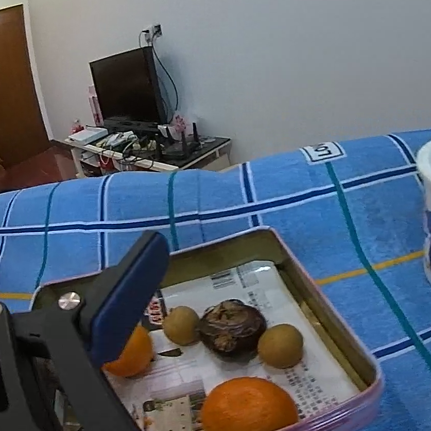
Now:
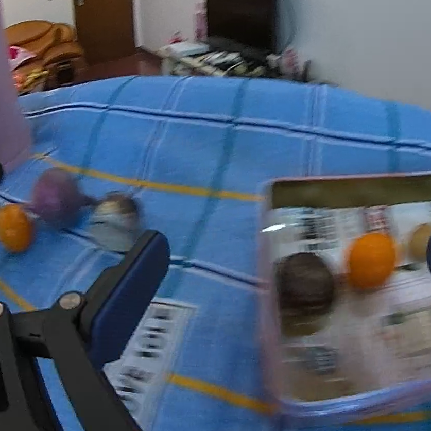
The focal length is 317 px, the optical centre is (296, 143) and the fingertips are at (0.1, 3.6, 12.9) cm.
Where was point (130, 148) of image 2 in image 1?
out of view
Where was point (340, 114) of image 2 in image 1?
[126, 200]
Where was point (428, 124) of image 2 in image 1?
[209, 188]
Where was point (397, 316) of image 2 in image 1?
[152, 403]
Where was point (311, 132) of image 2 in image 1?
[102, 225]
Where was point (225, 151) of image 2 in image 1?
[44, 257]
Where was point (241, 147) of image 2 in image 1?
[52, 251]
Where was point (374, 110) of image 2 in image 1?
[156, 189]
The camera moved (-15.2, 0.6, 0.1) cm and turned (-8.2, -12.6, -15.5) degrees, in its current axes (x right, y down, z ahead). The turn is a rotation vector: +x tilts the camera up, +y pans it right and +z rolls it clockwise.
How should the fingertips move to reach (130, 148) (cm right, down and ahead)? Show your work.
Match in image 1: out of view, so can't triangulate
Estimated depth ≈ 29.1 cm
Right of the camera ≈ -16.9 cm
Down from the camera ≈ 0.4 cm
Offset = (right, down, depth) - fingertips = (-16.9, 0.4, 29.1) - (0.1, 3.6, 12.9) = (-17.0, -3.2, 16.2) cm
If I closed now, would that point be between the fingertips? no
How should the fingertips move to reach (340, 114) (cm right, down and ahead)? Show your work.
Match in image 1: (126, 200)
Lens distortion: too large to triangulate
Estimated depth ≈ 30.6 cm
Right of the camera = (x - centre x) · depth / focal length = (340 - 296) · 30.6 / 317 = 4.2 cm
Down from the camera = (y - centre y) · depth / focal length = (114 - 143) · 30.6 / 317 = -2.8 cm
Offset = (right, down, depth) - fingertips = (4.2, -2.8, 30.6) - (0.1, 3.6, 12.9) = (4.1, -6.4, 17.7) cm
If I closed now, would that point be between the fingertips? no
